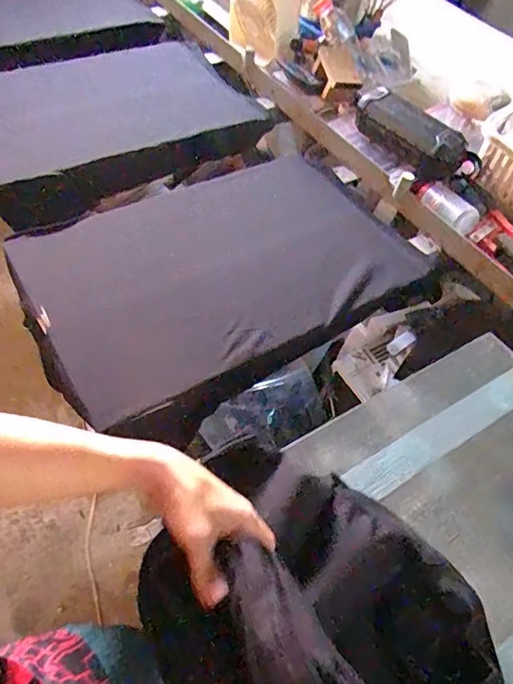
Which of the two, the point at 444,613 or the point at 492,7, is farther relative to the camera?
the point at 492,7

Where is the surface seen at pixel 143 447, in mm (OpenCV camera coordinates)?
(-101, 94, 440)

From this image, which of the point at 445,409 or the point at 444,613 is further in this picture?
the point at 445,409

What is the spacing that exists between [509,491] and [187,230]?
0.841 m

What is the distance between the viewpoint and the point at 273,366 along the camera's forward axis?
807 millimetres

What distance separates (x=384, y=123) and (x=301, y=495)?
803 millimetres

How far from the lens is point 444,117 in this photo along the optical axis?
3.469 ft

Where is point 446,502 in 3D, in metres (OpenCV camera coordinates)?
(0.415, 0.351, 1.090)

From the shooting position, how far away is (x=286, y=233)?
877 millimetres

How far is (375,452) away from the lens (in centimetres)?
66.4

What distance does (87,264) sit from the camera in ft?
2.671

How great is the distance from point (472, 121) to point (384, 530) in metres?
0.880

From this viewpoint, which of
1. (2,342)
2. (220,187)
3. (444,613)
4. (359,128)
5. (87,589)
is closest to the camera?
(444,613)

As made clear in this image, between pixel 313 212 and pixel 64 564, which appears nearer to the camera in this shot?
pixel 313 212

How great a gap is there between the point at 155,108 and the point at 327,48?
1.396ft

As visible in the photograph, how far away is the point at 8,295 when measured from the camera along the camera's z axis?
1749 mm

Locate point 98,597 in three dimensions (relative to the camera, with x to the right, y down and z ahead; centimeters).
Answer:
(-40.4, 65.3, 125.9)

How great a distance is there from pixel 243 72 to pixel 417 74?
0.428 m

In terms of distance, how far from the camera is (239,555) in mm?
415

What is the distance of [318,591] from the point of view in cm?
46.3

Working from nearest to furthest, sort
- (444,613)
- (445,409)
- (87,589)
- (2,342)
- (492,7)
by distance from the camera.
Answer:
1. (444,613)
2. (445,409)
3. (87,589)
4. (2,342)
5. (492,7)

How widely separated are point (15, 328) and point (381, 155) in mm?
1348

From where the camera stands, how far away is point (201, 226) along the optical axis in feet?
2.830
